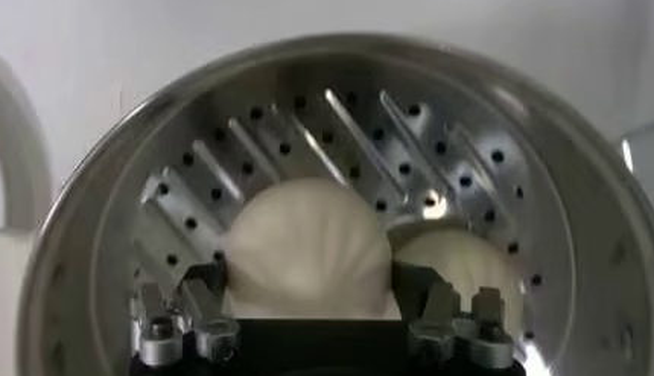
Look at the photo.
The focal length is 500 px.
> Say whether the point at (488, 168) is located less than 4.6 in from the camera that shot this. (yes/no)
no
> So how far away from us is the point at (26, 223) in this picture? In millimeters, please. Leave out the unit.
417
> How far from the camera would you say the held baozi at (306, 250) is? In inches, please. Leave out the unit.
8.6
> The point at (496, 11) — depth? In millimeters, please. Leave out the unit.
414
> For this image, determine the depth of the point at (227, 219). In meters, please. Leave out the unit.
0.283
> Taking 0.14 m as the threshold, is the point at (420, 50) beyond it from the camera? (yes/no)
yes
